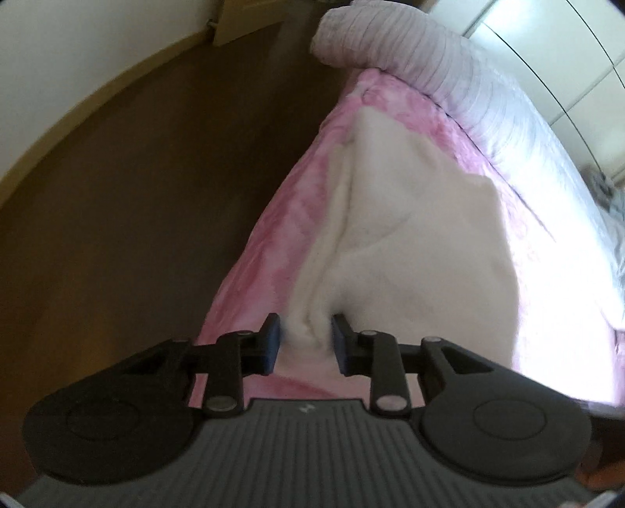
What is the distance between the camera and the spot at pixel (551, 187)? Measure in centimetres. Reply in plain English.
The spot at pixel (551, 187) lies at roughly 49 cm from the camera.
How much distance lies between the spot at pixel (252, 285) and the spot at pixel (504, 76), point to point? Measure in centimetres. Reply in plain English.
A straight line from the spot at pixel (252, 285) to the spot at pixel (504, 76) would be 79 cm long.
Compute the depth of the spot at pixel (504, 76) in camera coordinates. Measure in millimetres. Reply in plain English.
Along the camera's viewing axis, the spot at pixel (504, 76) is 520 mm out.
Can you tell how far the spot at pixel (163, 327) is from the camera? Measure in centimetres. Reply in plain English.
Measured from the camera, the spot at pixel (163, 327) is 71 cm away.
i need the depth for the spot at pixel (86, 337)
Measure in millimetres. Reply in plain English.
From the viewpoint of this photo, the spot at pixel (86, 337) is 594 mm away.
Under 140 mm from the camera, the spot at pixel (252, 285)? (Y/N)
N
